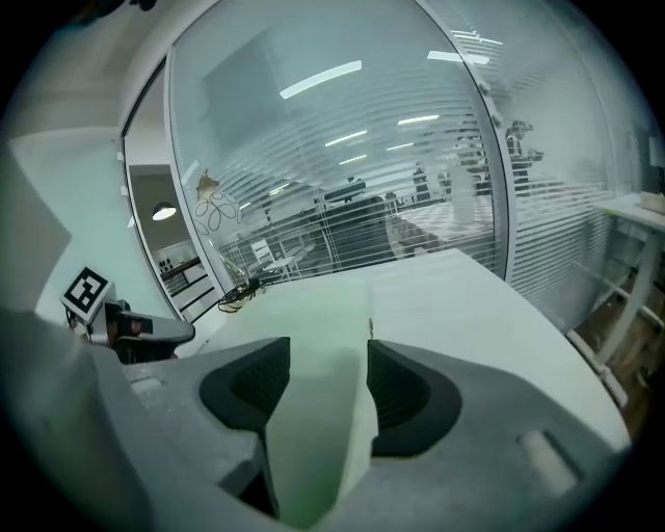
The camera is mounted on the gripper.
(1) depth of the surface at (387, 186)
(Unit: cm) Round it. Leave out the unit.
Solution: 36
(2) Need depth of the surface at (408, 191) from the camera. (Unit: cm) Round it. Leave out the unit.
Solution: 35
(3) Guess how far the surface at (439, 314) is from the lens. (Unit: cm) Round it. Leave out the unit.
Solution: 18
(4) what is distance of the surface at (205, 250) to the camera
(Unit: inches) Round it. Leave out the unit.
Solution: 21
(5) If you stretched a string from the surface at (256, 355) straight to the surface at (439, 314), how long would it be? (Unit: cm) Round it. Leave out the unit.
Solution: 21
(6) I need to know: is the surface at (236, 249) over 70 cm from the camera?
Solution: no
